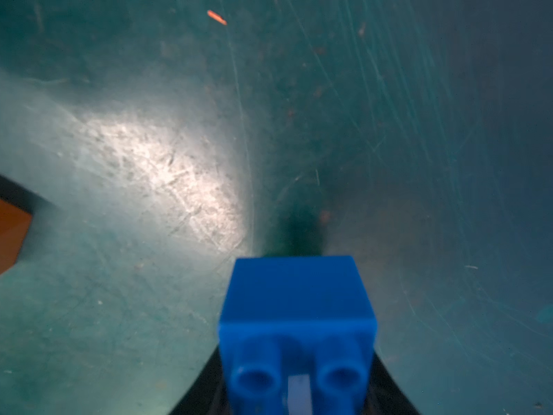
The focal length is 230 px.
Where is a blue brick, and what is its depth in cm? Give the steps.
Pixel: (297, 298)
Opposite edges: (218, 335), (376, 335)
Size in pixels = 376 - 218 = 158 px
Real size: about 4.1 cm
Distance = focal length * real size / size in pixels = 230 * 4.1 / 158 = 6.0 cm
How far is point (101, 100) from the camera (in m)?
0.082
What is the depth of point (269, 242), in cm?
10.7
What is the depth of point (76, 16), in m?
0.073
